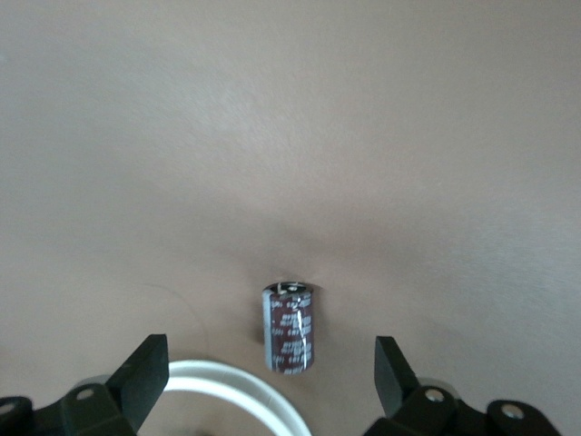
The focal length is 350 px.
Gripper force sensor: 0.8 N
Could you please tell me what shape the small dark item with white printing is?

It is shaped like a cylinder.

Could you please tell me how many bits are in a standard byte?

Eight bits.

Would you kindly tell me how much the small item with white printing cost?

Sorry, the photo can't show that.

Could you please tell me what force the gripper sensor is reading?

0.8 N

How much does the wrist need to advance for the fingertips to be even with the capacitor located at (288, 330)?

Estimated 3.4cm.

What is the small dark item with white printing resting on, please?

A plain, pale beige surface.

